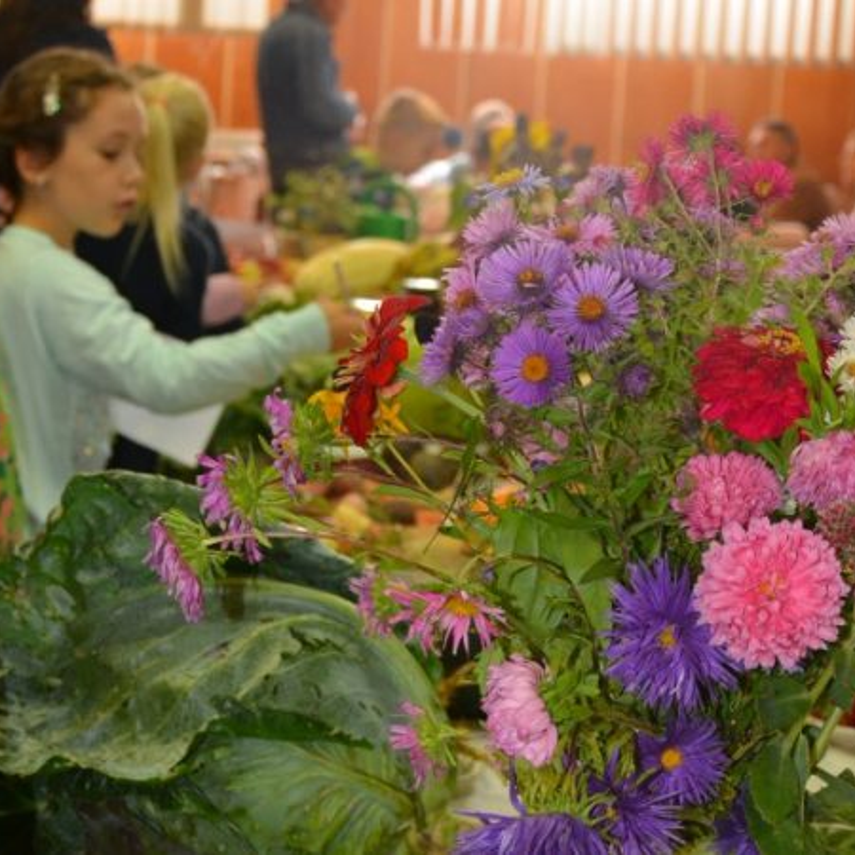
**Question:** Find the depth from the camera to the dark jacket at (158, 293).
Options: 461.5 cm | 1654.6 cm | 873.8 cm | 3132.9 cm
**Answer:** 461.5 cm

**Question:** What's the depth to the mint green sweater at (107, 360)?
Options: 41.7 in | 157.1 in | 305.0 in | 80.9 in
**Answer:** 157.1 in

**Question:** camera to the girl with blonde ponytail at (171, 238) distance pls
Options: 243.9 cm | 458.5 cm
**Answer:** 458.5 cm

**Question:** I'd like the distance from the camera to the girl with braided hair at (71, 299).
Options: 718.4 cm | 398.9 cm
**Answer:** 398.9 cm

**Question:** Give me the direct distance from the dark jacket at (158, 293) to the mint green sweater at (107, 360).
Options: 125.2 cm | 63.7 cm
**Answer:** 63.7 cm

